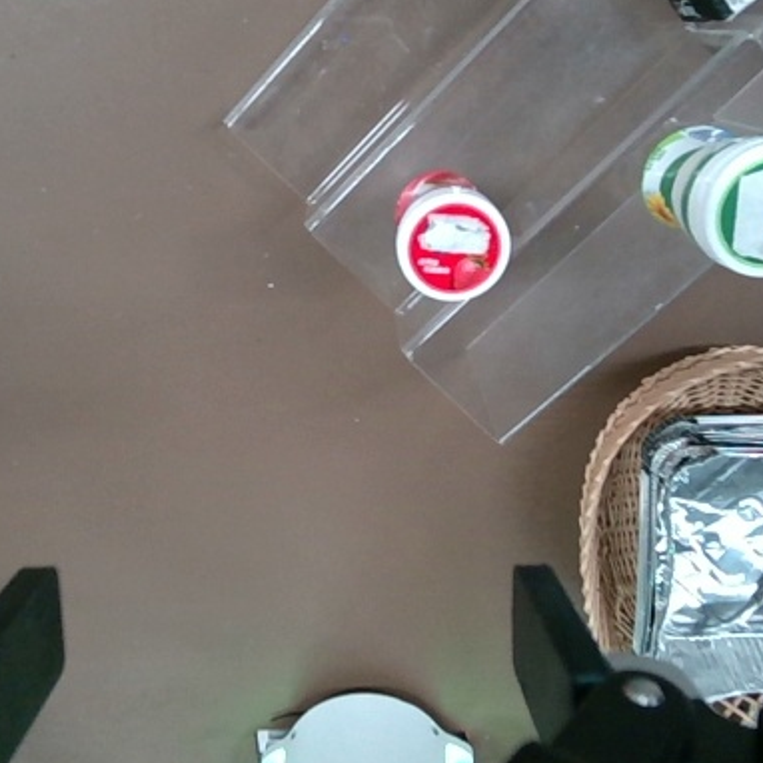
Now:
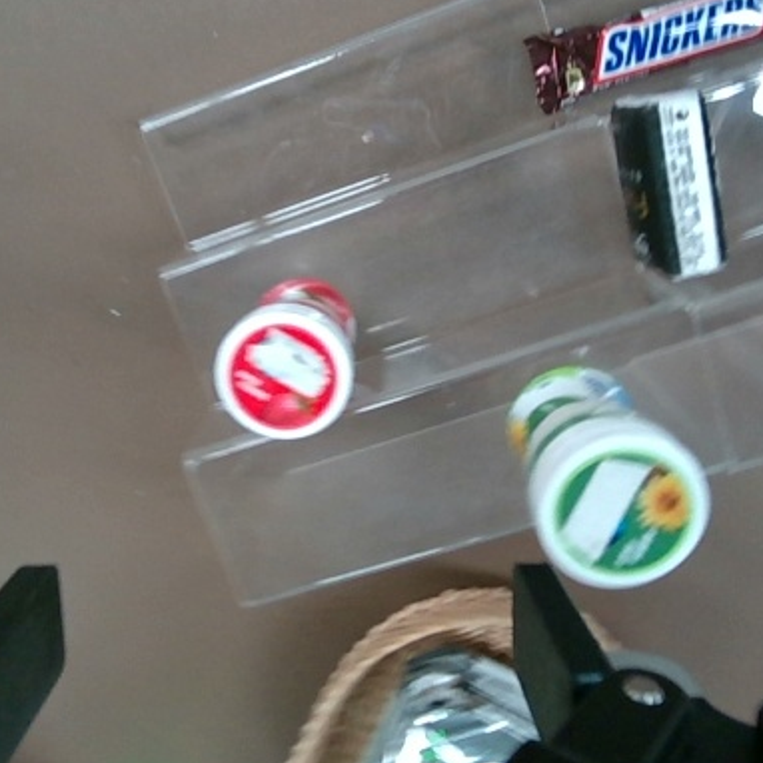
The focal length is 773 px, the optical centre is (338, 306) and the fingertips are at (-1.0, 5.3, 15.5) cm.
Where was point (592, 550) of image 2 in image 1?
[762, 251]
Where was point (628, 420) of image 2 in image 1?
[744, 142]
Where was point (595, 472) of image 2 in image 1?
[739, 189]
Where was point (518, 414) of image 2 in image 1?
[650, 189]
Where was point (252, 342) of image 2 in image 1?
[420, 233]
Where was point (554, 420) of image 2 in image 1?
[683, 175]
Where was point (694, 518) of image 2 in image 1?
out of view
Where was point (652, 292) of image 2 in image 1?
[712, 43]
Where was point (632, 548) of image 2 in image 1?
out of view
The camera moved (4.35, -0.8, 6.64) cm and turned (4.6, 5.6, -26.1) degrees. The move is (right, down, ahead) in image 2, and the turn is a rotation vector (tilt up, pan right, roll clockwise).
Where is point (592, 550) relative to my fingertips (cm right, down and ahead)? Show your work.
Match in image 1: (762, 251)
Lens distortion: small
With the camera's turn undone = (762, 251) rotated by (-4.6, -5.6, 26.1) degrees = (642, 480)
Parallax in y = 480 - 550 = -70 px
Pixels from centre = 480 - 306 = 174 px
Depth = (focal length * move down - pixels from centre * move ahead) / parallax = (773 * (-0.8) - 174 * 6.64) / (-70) = (-618.4 - 1155.36) / (-70) = -1773.76 / (-70) = 25.3 cm
Right of the camera = (x - centre x) * depth / focal length = (592 - 338) * 25.3 / 773 = 8.3 cm
Down from the camera = (y - centre y) * depth / focal length = (550 - 306) * 25.3 / 773 = 8.0 cm
From the fingertips = (right, down, depth) - fingertips = (8.3, 8.0, 25.3) - (-1.0, 5.3, 15.5) = (9.3, 2.7, 9.8) cm
If I closed now, would that point be between the fingertips? no
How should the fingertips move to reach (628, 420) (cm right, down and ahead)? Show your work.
Match in image 1: (744, 142)
Lens distortion: small
With the camera's turn undone = (744, 142) rotated by (-4.6, -5.6, 26.1) degrees = (668, 378)
Parallax in y = 378 - 420 = -42 px
Pixels from centre = 378 - 306 = 72 px
Depth = (focal length * move down - pixels from centre * move ahead) / parallax = (773 * (-0.8) - 72 * 6.64) / (-42) = (-618.4 - 478.08) / (-42) = -1096.48 / (-42) = 26.1 cm
Right of the camera = (x - centre x) * depth / focal length = (628 - 338) * 26.1 / 773 = 9.8 cm
Down from the camera = (y - centre y) * depth / focal length = (420 - 306) * 26.1 / 773 = 3.8 cm
From the fingertips = (right, down, depth) - fingertips = (9.8, 3.8, 26.1) - (-1.0, 5.3, 15.5) = (10.8, -1.5, 10.6) cm
If I closed now, would that point be between the fingertips? no
